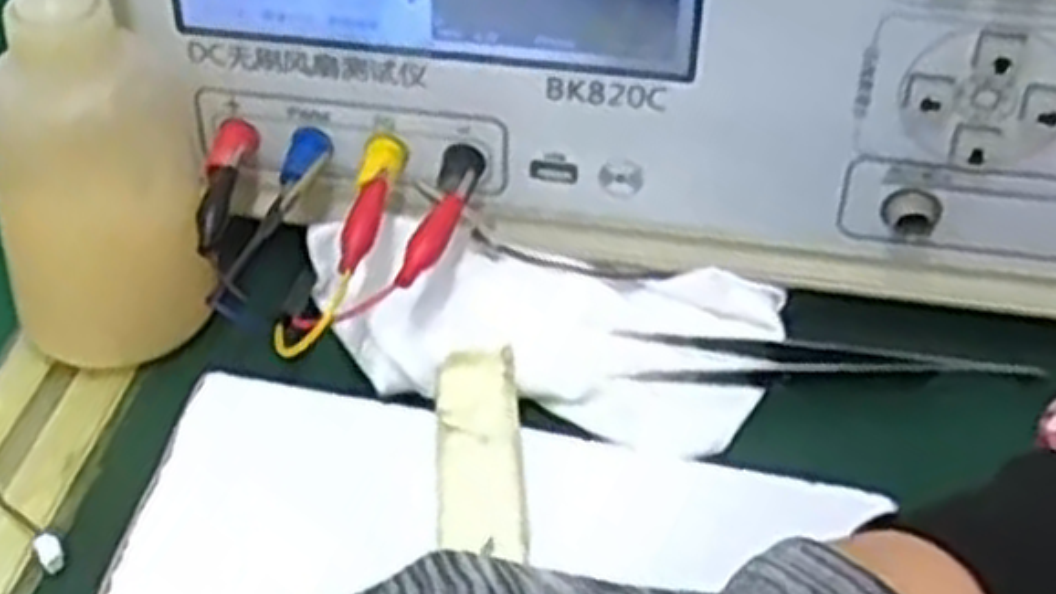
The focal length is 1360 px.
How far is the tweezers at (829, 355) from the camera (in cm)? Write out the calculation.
Edge pixels: (652, 344), (1029, 365)
Actual size across the line of sight ≈ 11.1 cm
Size in the image = √((1029 − 652)² + (365 − 344)²) = 378 px
Depth = focal length × actual size ÷ size in the image = 1360 × 11.1 ÷ 378 = 39.9 cm
